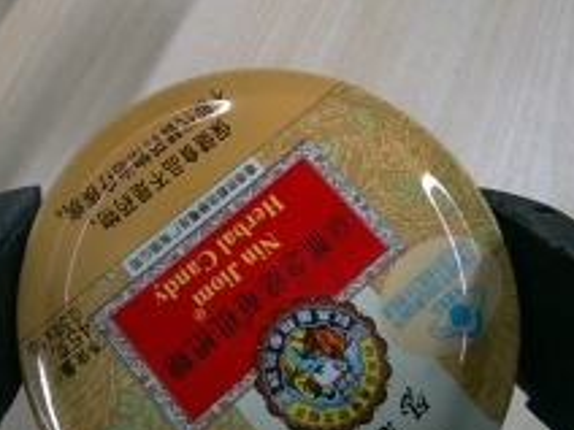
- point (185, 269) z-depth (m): 0.076
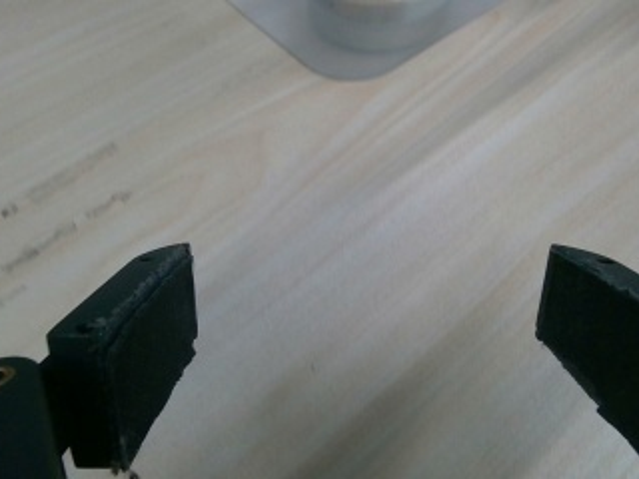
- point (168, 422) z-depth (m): 0.133
